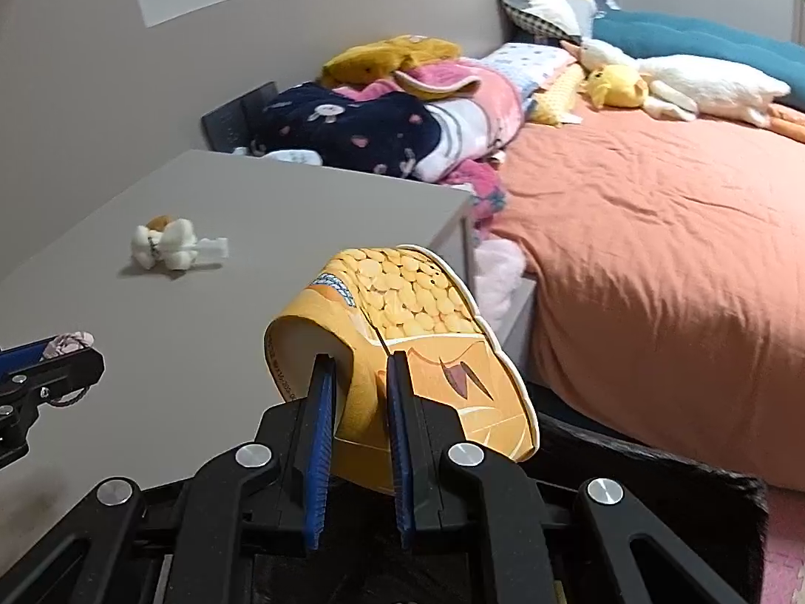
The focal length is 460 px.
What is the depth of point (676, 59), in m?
1.164
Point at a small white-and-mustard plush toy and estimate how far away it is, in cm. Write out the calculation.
Position in the image: (165, 240)
Edges: (178, 271), (181, 218)
Size in the image = √((181 - 178)² + (271 - 218)²) = 53 px
True size ≈ 5.0 cm
Depth = focal length × true size / size in the image = 460 × 5.0 / 53 = 43.4 cm
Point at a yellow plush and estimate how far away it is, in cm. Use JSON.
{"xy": [358, 66], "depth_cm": 81.8}
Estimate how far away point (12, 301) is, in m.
0.444
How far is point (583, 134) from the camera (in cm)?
109.6
